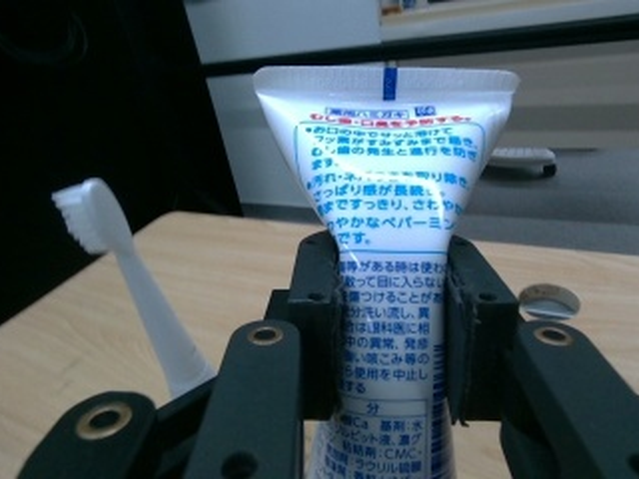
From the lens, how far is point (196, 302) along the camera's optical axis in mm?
473

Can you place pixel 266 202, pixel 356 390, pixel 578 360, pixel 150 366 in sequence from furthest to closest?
1. pixel 266 202
2. pixel 150 366
3. pixel 356 390
4. pixel 578 360

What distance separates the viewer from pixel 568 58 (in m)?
1.09

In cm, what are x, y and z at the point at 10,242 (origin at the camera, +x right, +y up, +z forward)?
(-83.1, -0.8, 121.4)

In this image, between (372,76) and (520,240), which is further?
(520,240)

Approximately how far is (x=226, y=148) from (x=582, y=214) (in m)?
1.31

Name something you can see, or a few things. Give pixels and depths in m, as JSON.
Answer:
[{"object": "tube", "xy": [392, 248], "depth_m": 0.086}]

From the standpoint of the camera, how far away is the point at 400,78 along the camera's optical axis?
0.304 ft

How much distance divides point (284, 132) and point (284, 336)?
4.7 centimetres

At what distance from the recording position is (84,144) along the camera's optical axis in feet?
4.52

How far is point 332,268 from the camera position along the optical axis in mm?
87

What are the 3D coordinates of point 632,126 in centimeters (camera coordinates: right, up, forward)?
(83.2, 30.1, 110.0)

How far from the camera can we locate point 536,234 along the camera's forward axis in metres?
1.38

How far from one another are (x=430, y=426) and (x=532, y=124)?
1.33m

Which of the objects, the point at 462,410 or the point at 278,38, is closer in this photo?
the point at 462,410

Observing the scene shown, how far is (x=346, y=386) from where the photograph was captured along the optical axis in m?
0.09

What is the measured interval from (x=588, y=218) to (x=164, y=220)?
4.418 feet

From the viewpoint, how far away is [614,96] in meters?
1.08
